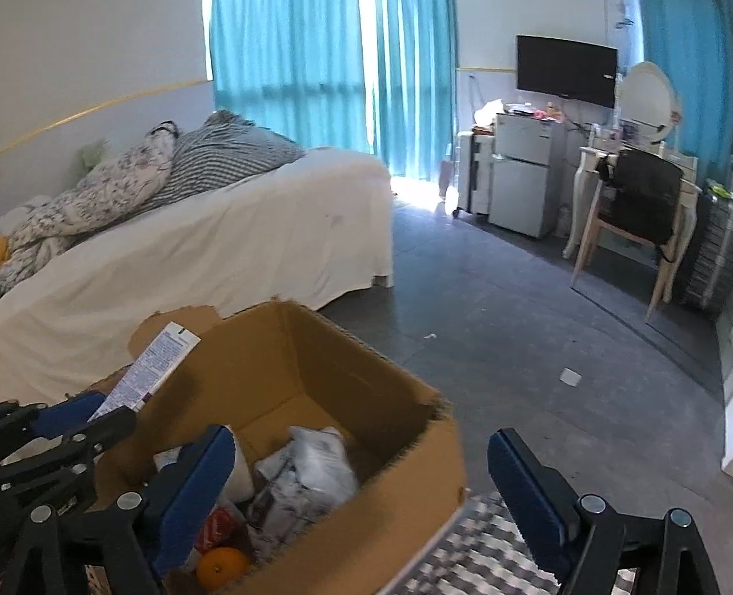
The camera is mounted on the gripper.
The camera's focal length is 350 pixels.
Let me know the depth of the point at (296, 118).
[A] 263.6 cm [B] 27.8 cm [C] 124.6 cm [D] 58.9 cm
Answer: [A] 263.6 cm
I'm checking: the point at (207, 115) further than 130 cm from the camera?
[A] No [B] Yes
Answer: [B] Yes
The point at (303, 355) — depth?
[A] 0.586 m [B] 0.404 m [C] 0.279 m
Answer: [B] 0.404 m
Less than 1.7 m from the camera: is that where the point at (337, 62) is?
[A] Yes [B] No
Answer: [B] No
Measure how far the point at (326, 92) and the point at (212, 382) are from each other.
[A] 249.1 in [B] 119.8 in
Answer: [B] 119.8 in
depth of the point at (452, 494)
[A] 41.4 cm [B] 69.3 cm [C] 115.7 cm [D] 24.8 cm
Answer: [D] 24.8 cm
